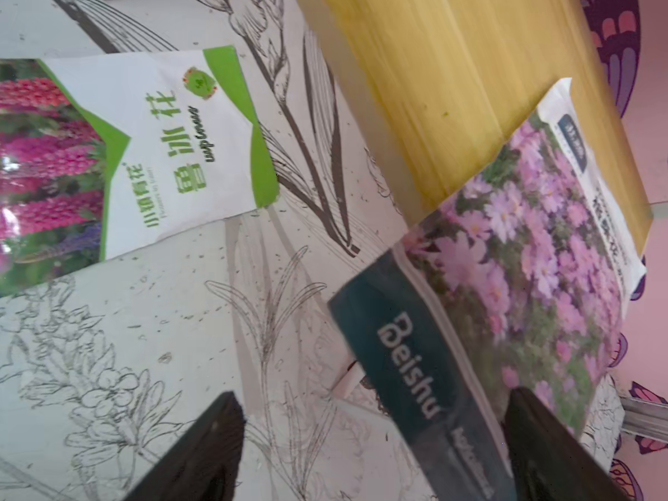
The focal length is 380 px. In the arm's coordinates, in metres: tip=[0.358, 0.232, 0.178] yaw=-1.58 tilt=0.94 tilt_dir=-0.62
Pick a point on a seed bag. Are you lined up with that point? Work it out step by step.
Seed bag: pixel (102, 152)
Where the gripper would land if it went straight down: (377, 415)
Gap right in the image ~ -0.064 m
Gap up in the image ~ 0.097 m
Image right, in the arm's axes = (cos(yaw), sin(yaw)) = (cos(-1.58), sin(-1.58)) = (-0.009, -1.000)
Image up, in the arm's axes = (-sin(yaw), cos(yaw)) = (1.000, -0.009)
Move = gap right * image right + gap up * image up = -0.064 * (-0.009, -1.000) + 0.097 * (1.000, -0.009) = (0.098, 0.063) m
Goal = tip + move = (0.358, 0.232) + (0.098, 0.063) = (0.456, 0.295) m
Length of the move = sqrt(0.098**2 + 0.063**2) = 0.117 m
Lined up (within 0.02 m)? 0.117 >= 0.02, so no
